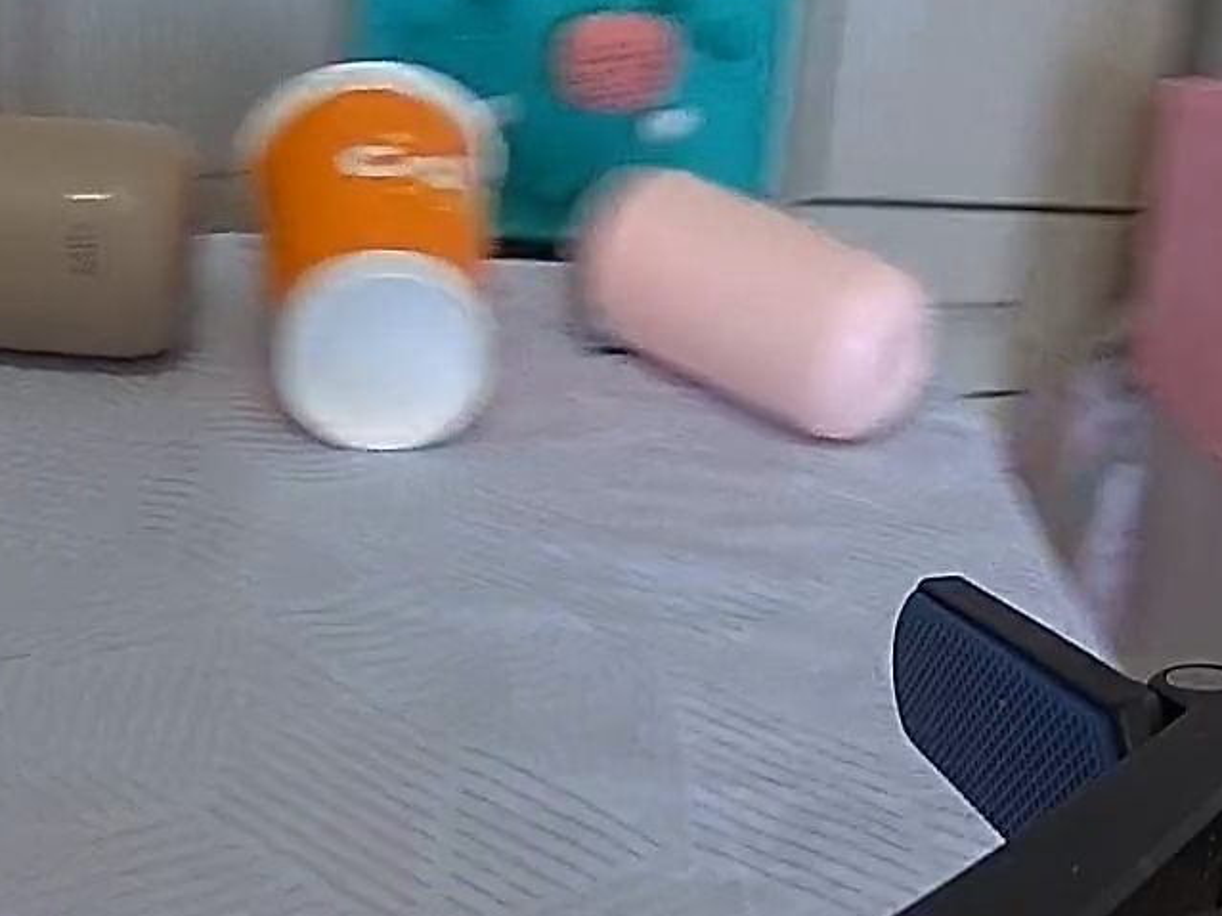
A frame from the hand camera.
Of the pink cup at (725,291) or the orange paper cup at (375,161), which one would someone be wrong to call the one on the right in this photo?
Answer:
The orange paper cup
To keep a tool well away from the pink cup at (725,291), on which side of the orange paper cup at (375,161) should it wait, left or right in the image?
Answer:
Left
